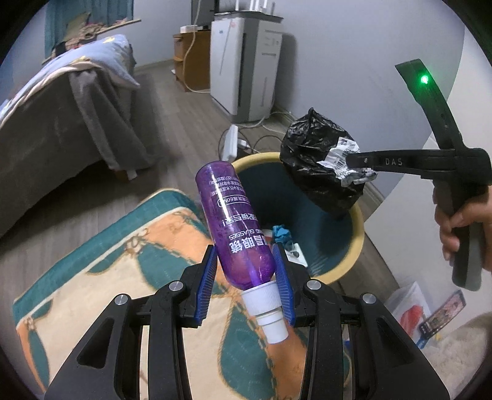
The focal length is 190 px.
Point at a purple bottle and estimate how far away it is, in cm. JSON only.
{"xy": [243, 250], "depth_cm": 10.3}
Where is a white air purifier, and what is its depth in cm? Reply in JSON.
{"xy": [233, 50], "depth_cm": 64.2}
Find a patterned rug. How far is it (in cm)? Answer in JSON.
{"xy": [146, 250], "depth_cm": 24.3}
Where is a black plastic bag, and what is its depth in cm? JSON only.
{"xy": [310, 138], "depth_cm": 23.5}
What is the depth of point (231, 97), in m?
0.83
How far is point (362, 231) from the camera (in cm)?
26.1
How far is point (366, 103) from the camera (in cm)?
51.3
